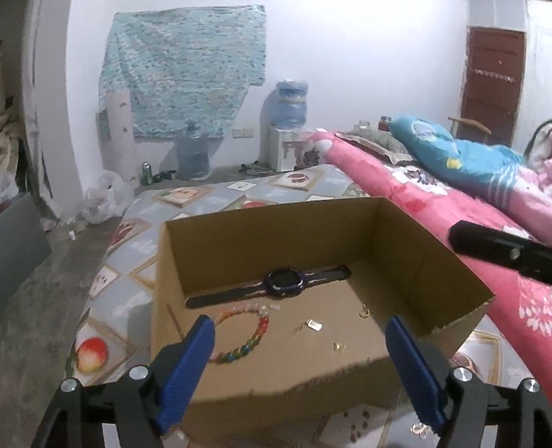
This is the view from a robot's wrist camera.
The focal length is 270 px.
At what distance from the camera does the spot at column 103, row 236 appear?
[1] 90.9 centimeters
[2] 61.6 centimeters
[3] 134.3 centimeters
3
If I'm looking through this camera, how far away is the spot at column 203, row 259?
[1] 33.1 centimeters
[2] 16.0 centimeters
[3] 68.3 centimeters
1
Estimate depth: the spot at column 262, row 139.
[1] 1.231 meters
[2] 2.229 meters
2
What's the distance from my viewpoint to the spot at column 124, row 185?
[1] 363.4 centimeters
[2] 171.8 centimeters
2
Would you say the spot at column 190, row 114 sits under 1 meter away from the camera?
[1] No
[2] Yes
1
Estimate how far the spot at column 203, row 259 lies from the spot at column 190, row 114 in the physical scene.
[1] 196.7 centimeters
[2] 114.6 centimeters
1
